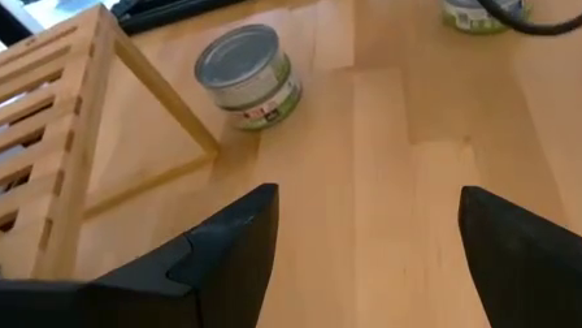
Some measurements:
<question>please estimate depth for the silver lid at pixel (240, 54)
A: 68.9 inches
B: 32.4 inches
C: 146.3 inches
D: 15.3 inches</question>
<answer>D: 15.3 inches</answer>
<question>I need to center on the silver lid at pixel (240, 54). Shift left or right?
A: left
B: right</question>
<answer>A: left</answer>
